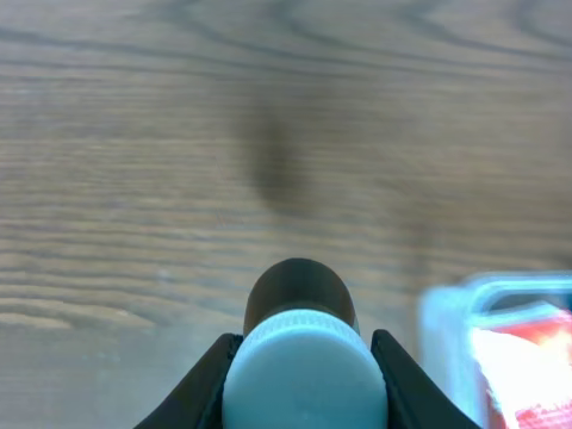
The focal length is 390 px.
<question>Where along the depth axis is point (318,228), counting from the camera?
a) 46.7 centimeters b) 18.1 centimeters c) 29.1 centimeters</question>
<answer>c</answer>
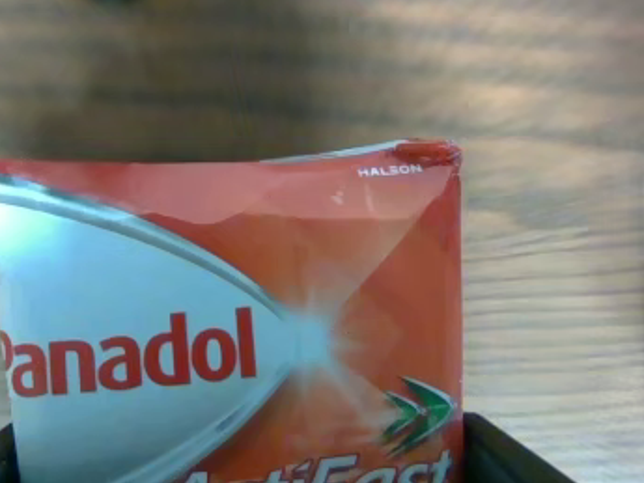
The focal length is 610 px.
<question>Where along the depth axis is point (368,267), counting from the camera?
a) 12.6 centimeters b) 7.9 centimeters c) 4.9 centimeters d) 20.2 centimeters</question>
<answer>b</answer>
